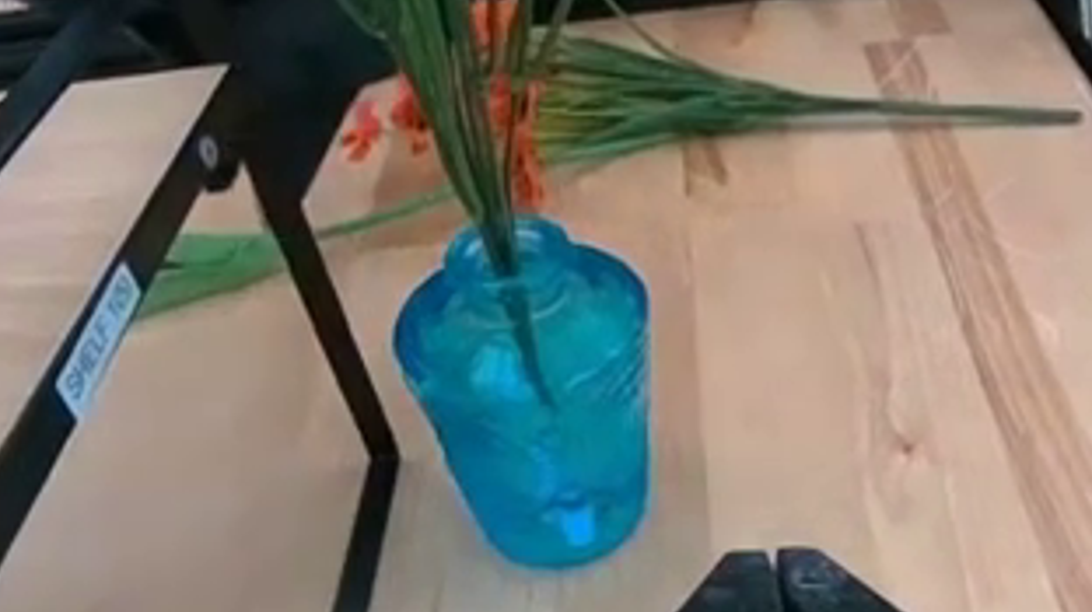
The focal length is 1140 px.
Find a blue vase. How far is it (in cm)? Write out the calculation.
Pixel: (526, 400)
Opposite edges: (411, 391), (649, 391)
Size in pixels = 649 - 411 = 238 px
Real size: about 6.6 cm
Depth = focal length * real size / size in pixels = 1140 * 6.6 / 238 = 31.6 cm
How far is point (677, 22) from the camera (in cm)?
62.5
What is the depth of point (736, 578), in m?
0.096
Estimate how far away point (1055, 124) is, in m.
0.505
